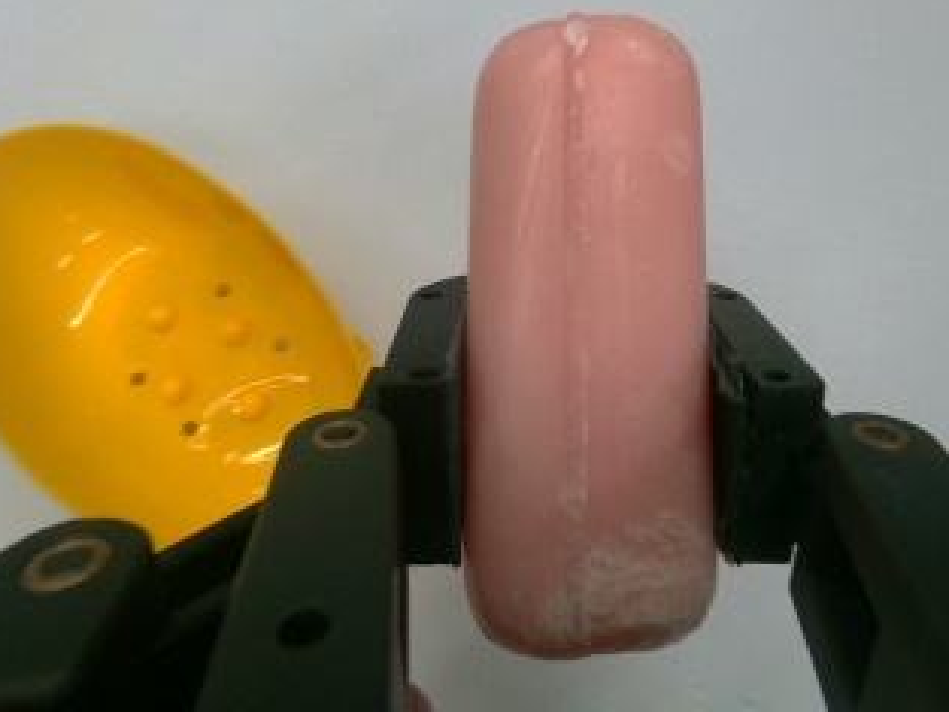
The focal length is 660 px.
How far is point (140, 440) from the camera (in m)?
0.166
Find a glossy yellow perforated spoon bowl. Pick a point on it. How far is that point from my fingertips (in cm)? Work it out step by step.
Where the fingertips would meet: pixel (560, 320), depth: about 10.8 cm
Glossy yellow perforated spoon bowl: pixel (150, 340), depth: about 17.6 cm
Ahead = object depth - fingertip depth = 17.6 - 10.8 = 6.8 cm
Right of the fingertips: about -10.7 cm
Down from the fingertips: about 0.2 cm
Total distance = sqrt(ahead^2 + right^2 + down^2) = sqrt(6.8^2 + (-10.7)^2 + 0.2^2) = 12.7 cm
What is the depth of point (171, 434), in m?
0.170
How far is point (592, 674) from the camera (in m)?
0.181
